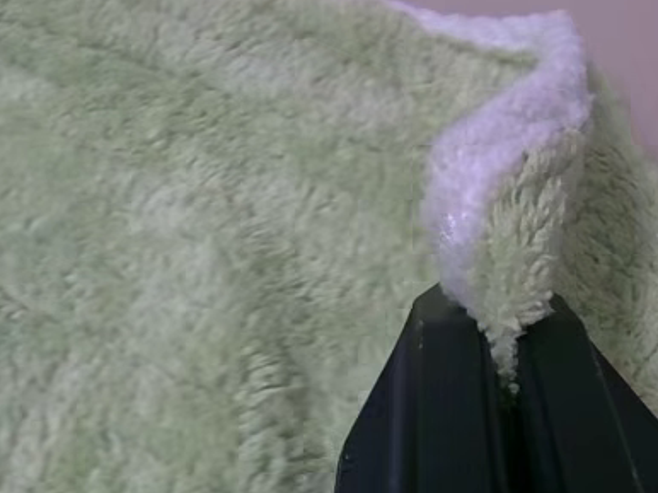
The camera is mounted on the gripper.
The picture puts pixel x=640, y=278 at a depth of 10 centimeters.
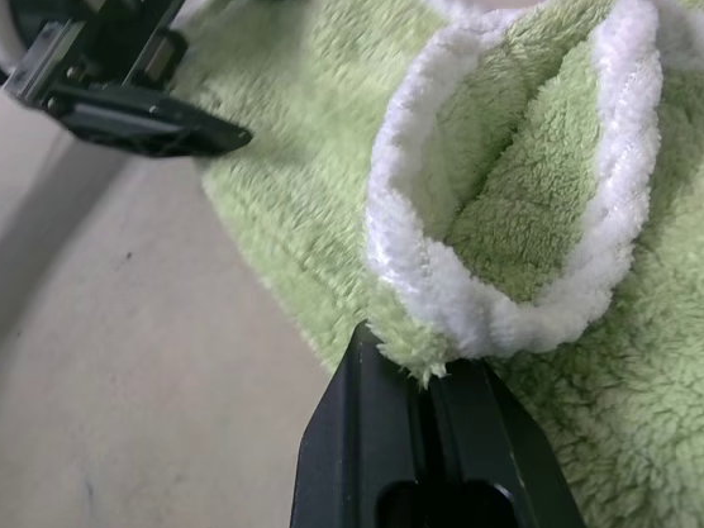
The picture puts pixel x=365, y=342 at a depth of 7 centimeters.
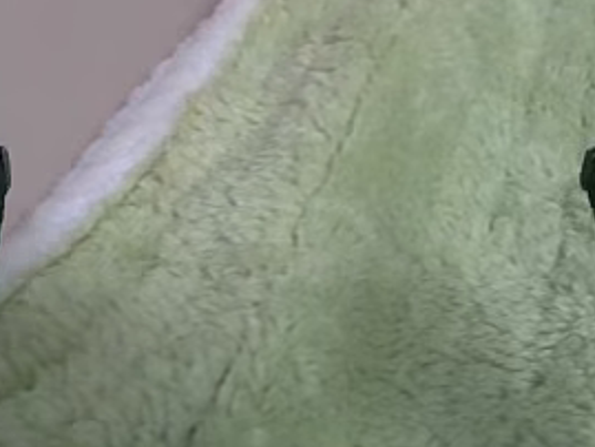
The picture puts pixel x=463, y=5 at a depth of 20 centimeters.
